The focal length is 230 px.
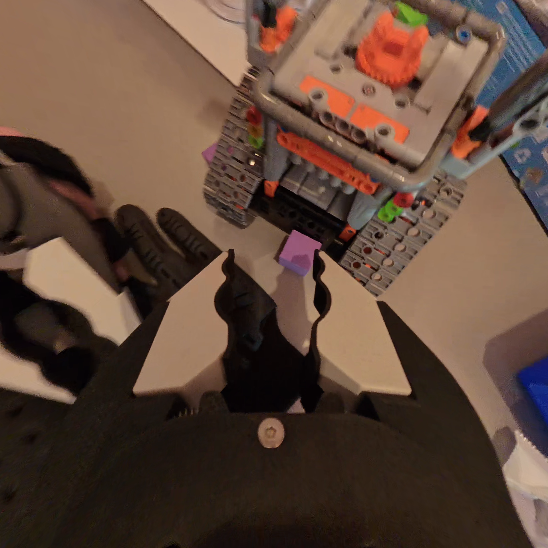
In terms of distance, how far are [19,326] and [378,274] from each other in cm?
22.1

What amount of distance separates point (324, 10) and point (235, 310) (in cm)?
17.1

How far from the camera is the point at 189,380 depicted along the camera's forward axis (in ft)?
0.21

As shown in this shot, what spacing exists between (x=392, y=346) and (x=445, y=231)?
0.19 metres

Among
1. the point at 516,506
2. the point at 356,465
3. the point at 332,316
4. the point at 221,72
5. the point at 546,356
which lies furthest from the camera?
the point at 221,72

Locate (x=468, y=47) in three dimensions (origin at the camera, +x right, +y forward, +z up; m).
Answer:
(0.088, 0.104, 0.102)

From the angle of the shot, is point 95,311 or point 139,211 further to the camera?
point 139,211

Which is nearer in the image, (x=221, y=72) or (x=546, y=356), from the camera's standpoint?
(x=546, y=356)

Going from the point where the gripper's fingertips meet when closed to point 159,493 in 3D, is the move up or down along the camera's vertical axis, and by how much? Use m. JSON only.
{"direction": "down", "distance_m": 0.054}

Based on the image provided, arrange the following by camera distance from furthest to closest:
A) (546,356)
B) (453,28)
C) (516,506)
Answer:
(546,356) > (516,506) > (453,28)

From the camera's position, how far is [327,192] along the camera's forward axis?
16.4cm

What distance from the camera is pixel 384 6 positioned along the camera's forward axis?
0.376 ft

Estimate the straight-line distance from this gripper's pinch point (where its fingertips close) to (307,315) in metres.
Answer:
0.07

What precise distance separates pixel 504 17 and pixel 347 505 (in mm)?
344

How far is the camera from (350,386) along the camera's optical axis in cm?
6.4

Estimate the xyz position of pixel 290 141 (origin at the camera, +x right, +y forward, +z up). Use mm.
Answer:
(8, 115, 66)

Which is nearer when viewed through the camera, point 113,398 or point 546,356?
point 113,398

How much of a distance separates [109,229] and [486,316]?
30.5cm

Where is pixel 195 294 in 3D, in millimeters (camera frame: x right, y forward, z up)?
(-32, 94, -8)

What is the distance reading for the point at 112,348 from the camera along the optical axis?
0.16 meters

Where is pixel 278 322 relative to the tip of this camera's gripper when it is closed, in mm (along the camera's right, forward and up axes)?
(3, 40, -55)

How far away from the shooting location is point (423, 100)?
9.8 cm

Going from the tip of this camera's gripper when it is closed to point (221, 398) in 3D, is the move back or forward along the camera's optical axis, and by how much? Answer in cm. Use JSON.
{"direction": "back", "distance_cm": 9.4}

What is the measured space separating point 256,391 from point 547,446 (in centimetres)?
23.2

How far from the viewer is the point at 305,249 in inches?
7.07

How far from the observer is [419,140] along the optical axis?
0.10 meters

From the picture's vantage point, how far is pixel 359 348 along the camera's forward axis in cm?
7.3
